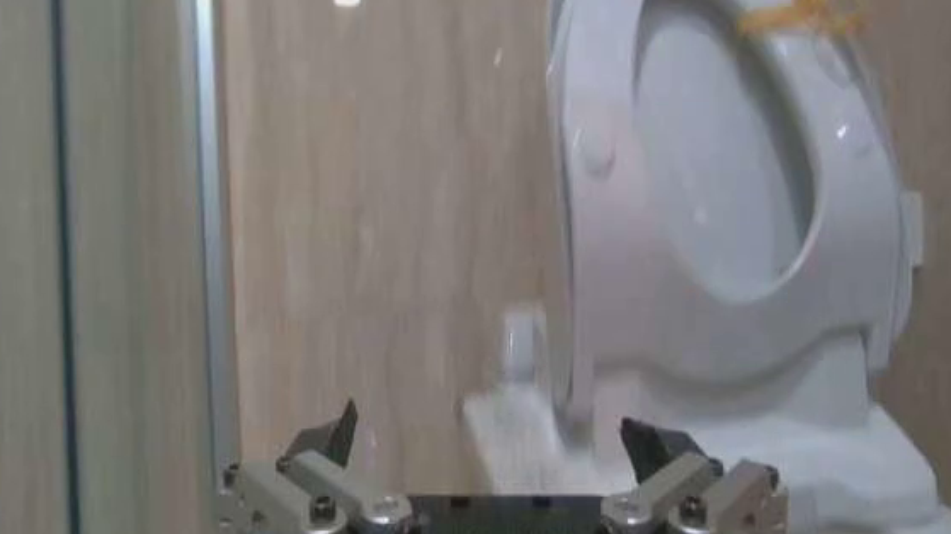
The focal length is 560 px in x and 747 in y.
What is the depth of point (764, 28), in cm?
63.4
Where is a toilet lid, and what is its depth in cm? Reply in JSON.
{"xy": [734, 227], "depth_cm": 63.4}
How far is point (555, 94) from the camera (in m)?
0.58
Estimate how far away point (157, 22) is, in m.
0.77
